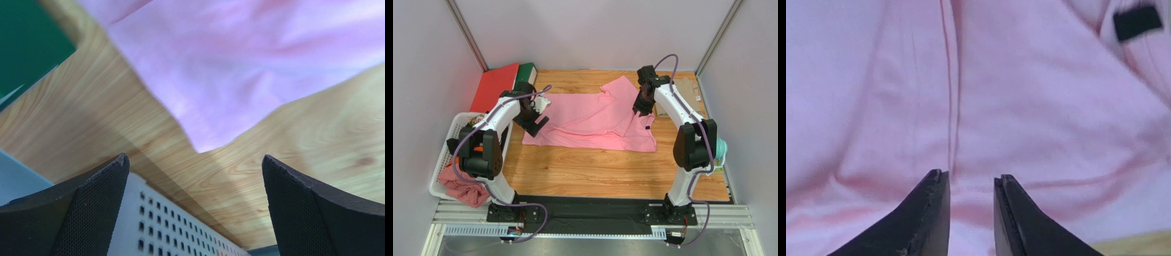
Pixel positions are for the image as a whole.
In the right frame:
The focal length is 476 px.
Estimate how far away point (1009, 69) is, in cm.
24.3
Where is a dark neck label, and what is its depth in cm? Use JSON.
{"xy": [1138, 22], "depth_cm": 22.1}
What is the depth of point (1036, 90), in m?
0.248
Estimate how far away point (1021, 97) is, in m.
0.251
